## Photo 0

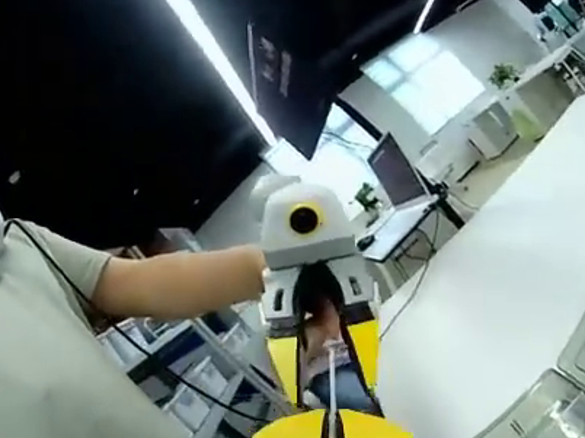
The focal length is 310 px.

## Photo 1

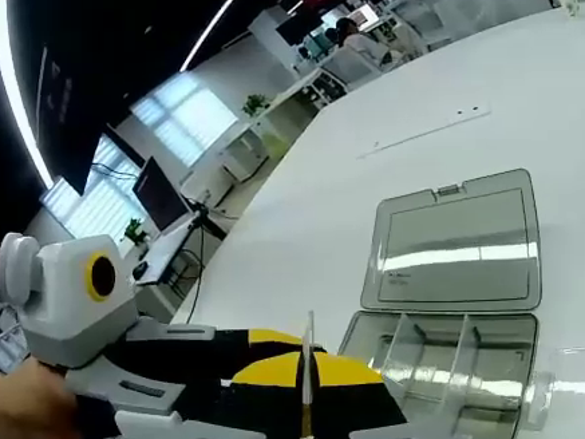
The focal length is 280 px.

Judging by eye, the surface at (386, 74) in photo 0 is 4.3 m from the camera.
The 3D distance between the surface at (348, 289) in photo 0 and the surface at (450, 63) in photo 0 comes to 5.2 m.
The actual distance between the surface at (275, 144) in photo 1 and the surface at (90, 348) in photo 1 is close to 4.1 m.
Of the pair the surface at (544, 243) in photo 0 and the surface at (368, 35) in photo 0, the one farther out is the surface at (368, 35) in photo 0.
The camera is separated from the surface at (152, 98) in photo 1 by 4.1 m.
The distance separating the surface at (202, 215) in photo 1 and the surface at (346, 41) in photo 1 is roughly 1.8 m.
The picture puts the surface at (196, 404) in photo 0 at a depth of 1.6 m.
